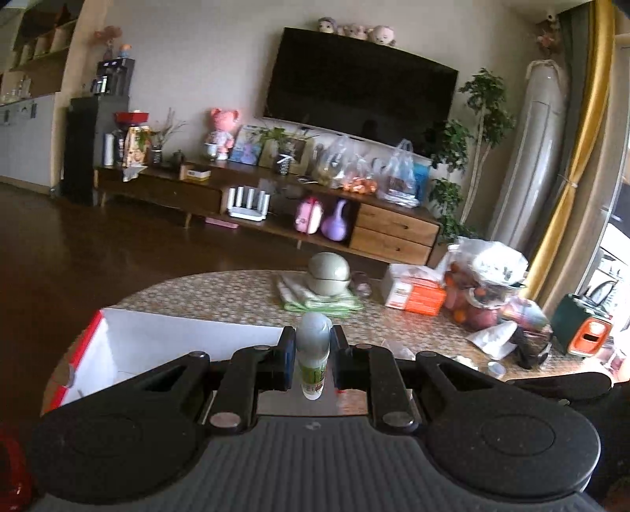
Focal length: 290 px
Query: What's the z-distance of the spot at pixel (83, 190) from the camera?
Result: 6.0 feet.
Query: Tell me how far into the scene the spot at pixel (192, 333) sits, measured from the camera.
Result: 1.0 feet.
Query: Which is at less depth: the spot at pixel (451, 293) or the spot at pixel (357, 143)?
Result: The spot at pixel (451, 293).
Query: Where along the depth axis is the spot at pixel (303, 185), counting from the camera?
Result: 5.5 feet.
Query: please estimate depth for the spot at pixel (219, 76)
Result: 5.7 feet.
